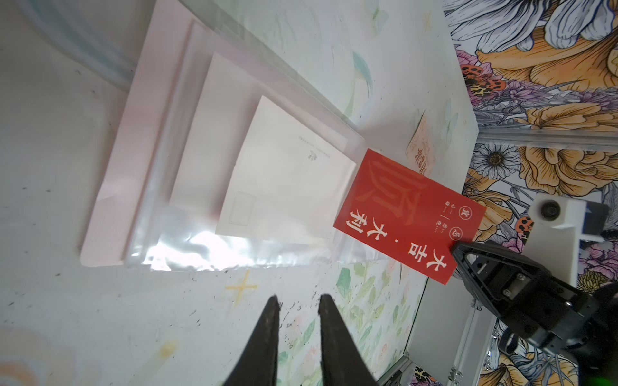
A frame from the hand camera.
[request] Suppose a robot drags the red card at <402, 213> a little to the left. Relative to the image, is that toward the centre or away from the centre?
[reply] toward the centre
[request] If the column index for the cream card at <293, 173> were accidentally copied from the red card at <402, 213>, would it be too small or too large, with columns numbered left to right?
[reply] too large
